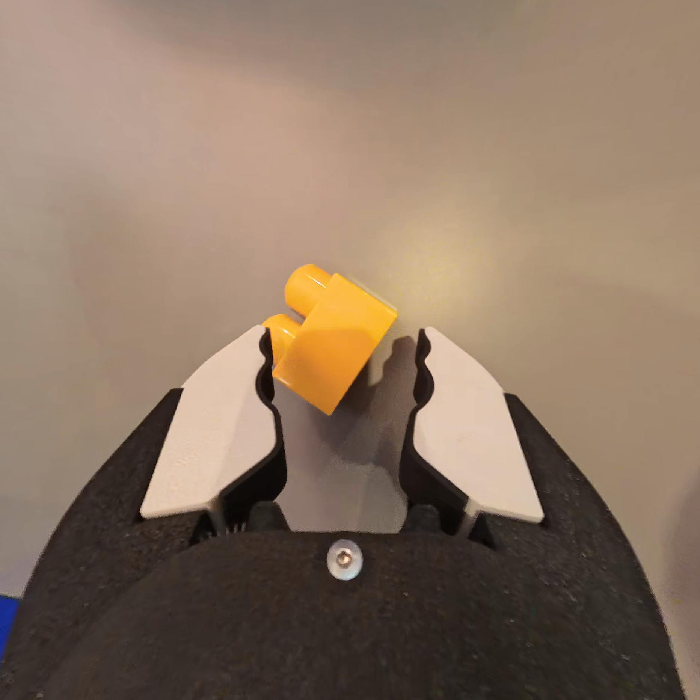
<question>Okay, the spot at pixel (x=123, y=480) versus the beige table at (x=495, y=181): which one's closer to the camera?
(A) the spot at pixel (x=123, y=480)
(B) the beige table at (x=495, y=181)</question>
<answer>A</answer>
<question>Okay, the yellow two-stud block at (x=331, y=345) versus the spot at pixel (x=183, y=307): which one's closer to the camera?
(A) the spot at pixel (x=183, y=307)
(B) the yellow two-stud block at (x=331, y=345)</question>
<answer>B</answer>
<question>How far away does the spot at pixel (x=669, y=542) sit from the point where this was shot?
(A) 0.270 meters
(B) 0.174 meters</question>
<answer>B</answer>
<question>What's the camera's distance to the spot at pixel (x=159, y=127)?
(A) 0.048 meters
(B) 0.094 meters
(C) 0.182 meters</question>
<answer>C</answer>
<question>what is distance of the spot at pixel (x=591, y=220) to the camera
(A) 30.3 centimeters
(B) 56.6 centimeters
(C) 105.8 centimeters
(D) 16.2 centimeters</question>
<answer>D</answer>
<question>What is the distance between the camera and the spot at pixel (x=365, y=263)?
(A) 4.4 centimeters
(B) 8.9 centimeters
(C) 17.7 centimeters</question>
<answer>C</answer>
